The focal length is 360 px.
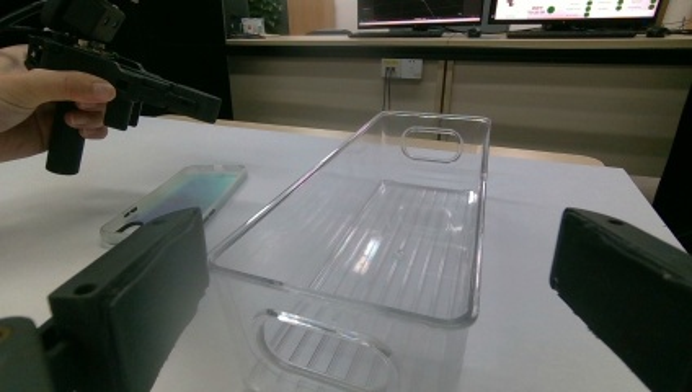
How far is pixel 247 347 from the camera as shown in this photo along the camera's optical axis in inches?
5.85

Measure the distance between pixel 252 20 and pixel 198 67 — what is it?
861 millimetres

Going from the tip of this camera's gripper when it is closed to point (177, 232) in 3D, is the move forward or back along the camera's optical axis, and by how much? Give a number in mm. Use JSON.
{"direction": "back", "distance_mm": 37}

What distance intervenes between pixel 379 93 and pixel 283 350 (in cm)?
148.2

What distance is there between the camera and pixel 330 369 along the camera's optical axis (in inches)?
6.86

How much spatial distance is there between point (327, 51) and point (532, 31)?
85.8cm

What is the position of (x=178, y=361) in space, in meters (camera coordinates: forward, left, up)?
(0.181, 0.085, -0.085)

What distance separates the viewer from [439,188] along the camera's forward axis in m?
0.347

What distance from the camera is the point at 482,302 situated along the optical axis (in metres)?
0.213

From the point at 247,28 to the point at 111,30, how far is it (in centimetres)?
197.2

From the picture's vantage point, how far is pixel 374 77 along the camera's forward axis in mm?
1536

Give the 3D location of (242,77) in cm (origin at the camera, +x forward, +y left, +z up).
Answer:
(171.3, 49.8, 57.0)

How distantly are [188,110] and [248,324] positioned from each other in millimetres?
234

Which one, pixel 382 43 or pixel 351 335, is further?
pixel 382 43

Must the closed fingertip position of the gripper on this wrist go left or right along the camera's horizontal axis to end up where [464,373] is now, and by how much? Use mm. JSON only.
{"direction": "right", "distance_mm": 49}

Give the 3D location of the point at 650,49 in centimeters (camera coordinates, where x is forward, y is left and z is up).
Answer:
(91.5, -79.2, 37.8)

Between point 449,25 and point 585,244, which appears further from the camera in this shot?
point 449,25

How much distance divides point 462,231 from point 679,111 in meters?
1.492

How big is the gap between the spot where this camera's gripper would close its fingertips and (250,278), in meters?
0.049

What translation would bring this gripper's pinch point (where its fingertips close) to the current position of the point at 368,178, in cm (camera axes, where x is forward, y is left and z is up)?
(21.1, -1.2, 2.2)

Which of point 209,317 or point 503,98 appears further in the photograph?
point 503,98

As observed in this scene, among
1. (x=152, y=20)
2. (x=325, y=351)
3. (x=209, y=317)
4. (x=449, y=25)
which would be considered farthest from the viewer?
(x=449, y=25)

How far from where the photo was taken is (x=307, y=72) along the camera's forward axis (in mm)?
1614

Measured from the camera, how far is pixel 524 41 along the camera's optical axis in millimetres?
1029

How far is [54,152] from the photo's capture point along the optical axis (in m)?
0.294

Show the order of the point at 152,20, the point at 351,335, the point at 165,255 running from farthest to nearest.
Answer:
the point at 152,20 > the point at 351,335 > the point at 165,255

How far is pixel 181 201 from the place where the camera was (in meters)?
0.337
